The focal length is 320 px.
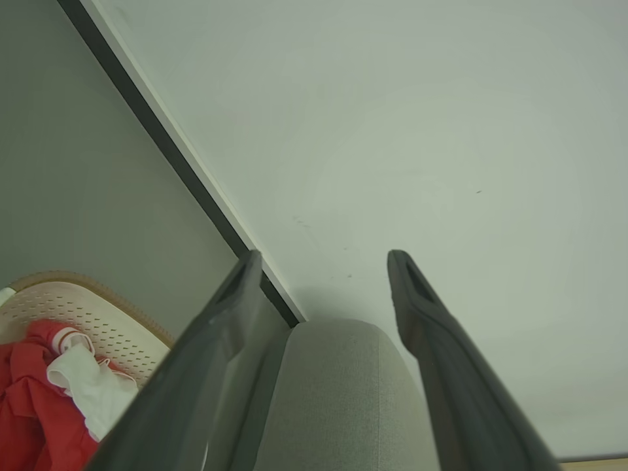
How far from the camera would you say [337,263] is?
794 mm

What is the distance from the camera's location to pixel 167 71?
58.0 centimetres

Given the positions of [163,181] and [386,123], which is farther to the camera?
[163,181]

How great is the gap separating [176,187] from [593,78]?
800 mm

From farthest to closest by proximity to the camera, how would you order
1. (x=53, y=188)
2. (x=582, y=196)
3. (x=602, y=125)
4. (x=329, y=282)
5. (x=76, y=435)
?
(x=329, y=282) > (x=582, y=196) > (x=602, y=125) > (x=53, y=188) > (x=76, y=435)

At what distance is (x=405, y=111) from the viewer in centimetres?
57.3

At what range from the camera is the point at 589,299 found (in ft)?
2.451

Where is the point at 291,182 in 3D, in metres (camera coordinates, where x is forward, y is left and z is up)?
(0.680, 0.046, 0.112)

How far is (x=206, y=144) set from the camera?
65.2 cm

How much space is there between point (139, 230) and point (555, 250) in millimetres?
882

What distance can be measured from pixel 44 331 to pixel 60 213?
192 mm

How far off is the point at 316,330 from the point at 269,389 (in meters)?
0.169

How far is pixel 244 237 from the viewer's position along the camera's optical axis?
0.765 meters

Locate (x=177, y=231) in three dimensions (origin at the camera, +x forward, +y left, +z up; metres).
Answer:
(0.675, 0.287, 0.009)

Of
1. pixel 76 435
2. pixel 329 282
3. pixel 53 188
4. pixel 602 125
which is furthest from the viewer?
pixel 329 282

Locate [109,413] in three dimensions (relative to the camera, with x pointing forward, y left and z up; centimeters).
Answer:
(36.1, 24.2, -21.1)

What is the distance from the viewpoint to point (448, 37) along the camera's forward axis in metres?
0.501

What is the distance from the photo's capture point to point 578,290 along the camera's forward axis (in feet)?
2.417

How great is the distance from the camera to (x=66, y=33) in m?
0.537

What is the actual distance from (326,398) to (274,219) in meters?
0.399

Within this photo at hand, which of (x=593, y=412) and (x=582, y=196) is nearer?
(x=582, y=196)

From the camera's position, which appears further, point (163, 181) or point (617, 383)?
point (617, 383)

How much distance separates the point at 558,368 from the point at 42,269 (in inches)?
51.10
